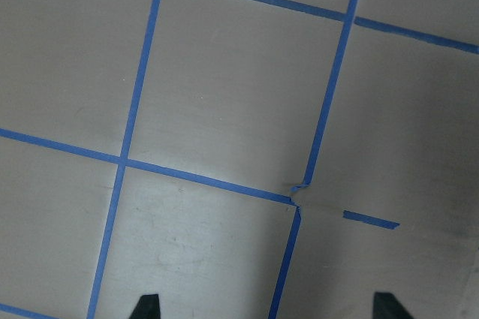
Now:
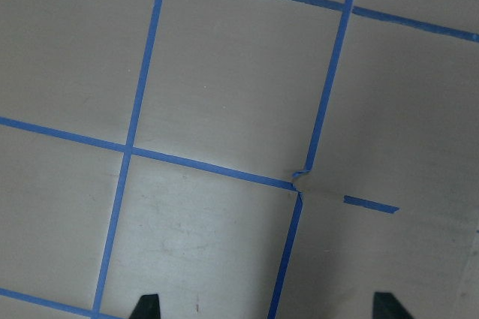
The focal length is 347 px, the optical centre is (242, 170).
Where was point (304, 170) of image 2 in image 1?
[303, 184]
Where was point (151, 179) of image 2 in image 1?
[146, 192]
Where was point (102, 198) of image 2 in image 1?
[96, 211]
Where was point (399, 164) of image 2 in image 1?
[400, 178]
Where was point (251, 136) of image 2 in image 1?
[248, 148]
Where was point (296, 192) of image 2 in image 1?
[294, 206]
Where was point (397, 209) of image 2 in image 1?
[397, 224]
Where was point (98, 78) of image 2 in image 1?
[92, 88]
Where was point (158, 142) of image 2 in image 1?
[154, 154]
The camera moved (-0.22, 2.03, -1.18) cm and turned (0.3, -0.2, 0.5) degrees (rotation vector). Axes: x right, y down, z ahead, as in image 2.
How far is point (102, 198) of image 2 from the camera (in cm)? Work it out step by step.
Match in image 1: (96, 211)
Lens distortion: small
Without the rotation = (96, 211) rotated by (-0.3, 0.2, -0.5) degrees = (98, 214)
Disparity in y = 214 - 198 = 16 px
Pixels from centre = 214 - 170 = 44 px
Depth = (focal length * move down - pixels from centre * move ahead) / disparity = (347 * 2.03 - 44 * (-1.18)) / 16 = (704.41 - (-51.92)) / 16 = 756.33 / 16 = 47.3 cm
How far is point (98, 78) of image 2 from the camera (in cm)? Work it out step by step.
Match in image 1: (92, 88)
Lens distortion: small
Without the rotation = (92, 88) rotated by (-0.3, 0.2, -0.5) degrees = (93, 91)
Disparity in y = 91 - 78 = 13 px
Pixels from centre = 91 - 170 = -79 px
Depth = (focal length * move down - pixels from centre * move ahead) / disparity = (347 * 2.03 - (-79) * (-1.18)) / 13 = (704.41 - 93.22) / 13 = 611.19 / 13 = 47.0 cm
